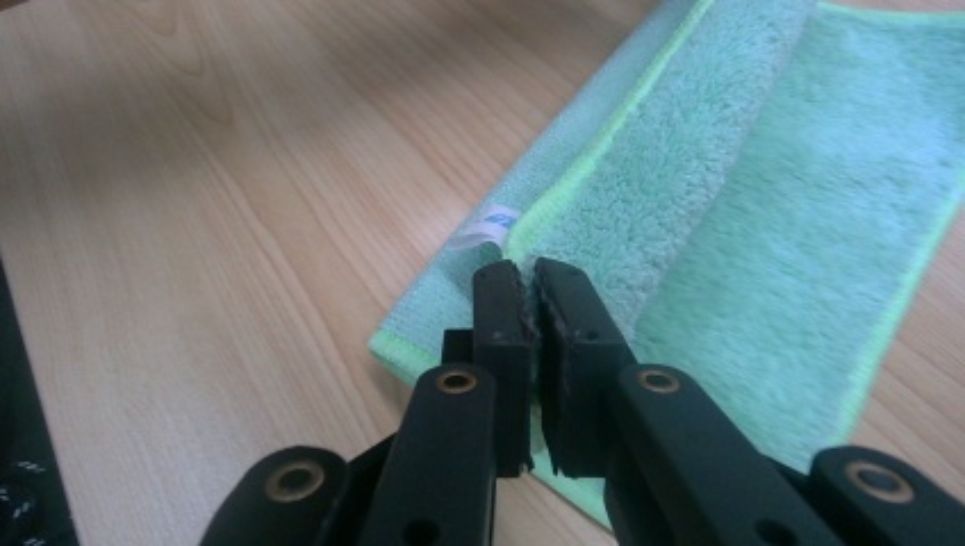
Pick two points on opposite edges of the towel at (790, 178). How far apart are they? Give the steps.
Actual size: about 14.1 cm
Edges: (618, 50), (919, 274)
Size in the image = sqrt((919 - 618)^2 + (274 - 50)^2) = 375 px
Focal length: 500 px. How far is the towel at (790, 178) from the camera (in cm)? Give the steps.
Depth = focal length * actual size / size in the image = 500 * 14.1 / 375 = 18.8 cm
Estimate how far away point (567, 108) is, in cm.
20.7
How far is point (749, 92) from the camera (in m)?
0.18
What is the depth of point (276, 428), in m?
0.15
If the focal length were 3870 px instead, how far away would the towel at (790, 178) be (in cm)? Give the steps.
Depth = focal length * actual size / size in the image = 3870 * 14.1 / 375 = 145.5 cm
